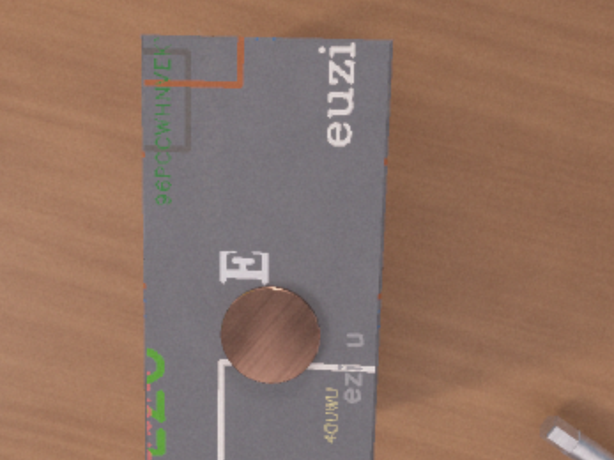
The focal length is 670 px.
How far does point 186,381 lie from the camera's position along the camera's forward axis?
0.529 feet

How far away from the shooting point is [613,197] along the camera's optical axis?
0.760 feet

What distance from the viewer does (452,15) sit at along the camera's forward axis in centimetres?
22.5

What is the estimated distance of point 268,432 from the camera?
162 mm

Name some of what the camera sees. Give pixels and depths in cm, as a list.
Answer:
- coin (269, 335): 15.6 cm
- box (237, 222): 15.4 cm

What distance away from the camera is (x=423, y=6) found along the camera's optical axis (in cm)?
22.5

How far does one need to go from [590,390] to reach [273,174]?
0.159m

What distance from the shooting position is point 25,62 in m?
0.237

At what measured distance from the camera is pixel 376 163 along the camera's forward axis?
150mm

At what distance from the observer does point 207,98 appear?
15.0 centimetres

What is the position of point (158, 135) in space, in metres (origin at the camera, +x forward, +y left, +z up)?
(0.152, 0.034, 0.021)

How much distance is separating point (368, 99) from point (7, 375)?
18.8 centimetres

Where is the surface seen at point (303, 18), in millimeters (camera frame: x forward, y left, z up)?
(228, 1, 72)
